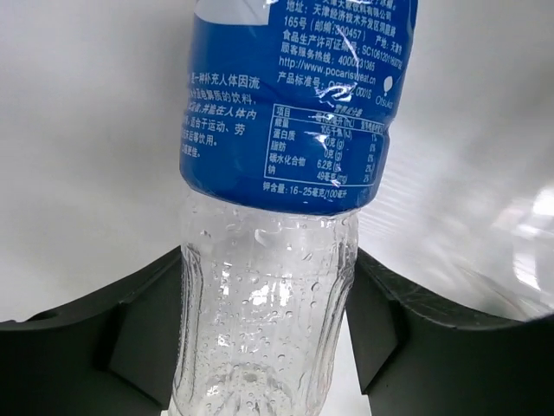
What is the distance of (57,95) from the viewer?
172 mm

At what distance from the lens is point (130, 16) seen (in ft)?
0.548

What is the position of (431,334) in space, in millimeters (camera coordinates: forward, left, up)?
(60, -27, -22)

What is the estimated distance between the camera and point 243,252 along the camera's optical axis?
0.096 metres

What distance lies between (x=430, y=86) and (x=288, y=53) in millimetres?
158

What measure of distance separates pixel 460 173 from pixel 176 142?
0.180m

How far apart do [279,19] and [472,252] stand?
0.226m

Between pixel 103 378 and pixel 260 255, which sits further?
pixel 260 255

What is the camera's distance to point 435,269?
23.9cm

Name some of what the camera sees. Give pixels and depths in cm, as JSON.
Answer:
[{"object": "blue label", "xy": [291, 121], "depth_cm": 7.9}]

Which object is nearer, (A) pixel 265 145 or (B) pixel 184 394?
(A) pixel 265 145

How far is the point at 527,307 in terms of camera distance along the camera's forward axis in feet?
0.860

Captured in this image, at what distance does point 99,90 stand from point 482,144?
0.230 meters

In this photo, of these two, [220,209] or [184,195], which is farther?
[184,195]

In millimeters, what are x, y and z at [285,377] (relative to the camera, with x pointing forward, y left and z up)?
(108, -2, -53)

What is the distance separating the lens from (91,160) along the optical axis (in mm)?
184

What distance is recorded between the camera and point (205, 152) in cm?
8.6

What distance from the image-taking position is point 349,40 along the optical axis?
77 millimetres
